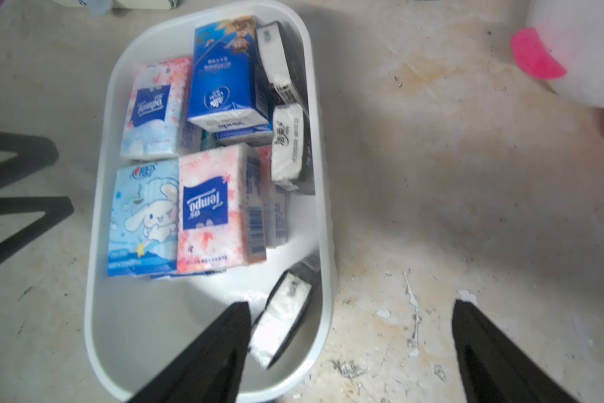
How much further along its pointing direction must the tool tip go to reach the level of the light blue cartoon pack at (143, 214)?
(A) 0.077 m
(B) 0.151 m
(A)
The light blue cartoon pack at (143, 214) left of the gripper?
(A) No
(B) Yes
(B)
